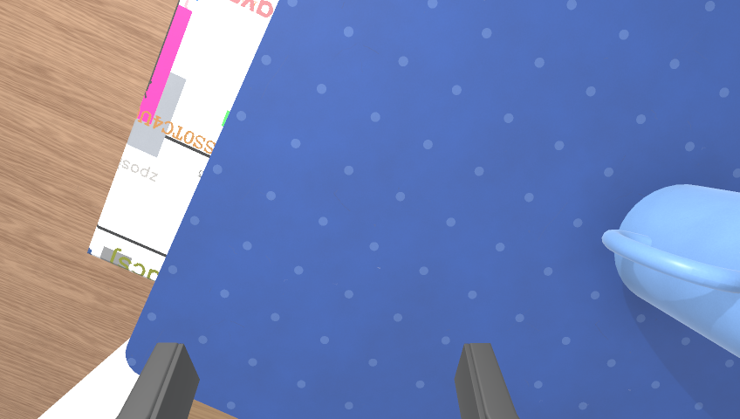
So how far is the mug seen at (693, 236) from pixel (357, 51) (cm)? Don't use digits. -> Twenty-one centimetres
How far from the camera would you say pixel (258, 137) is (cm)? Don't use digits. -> Twenty-six centimetres
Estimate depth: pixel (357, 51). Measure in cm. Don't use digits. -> Twenty-five centimetres
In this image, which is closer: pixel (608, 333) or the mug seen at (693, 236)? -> The mug seen at (693, 236)
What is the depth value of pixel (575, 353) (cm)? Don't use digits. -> Twenty-nine centimetres
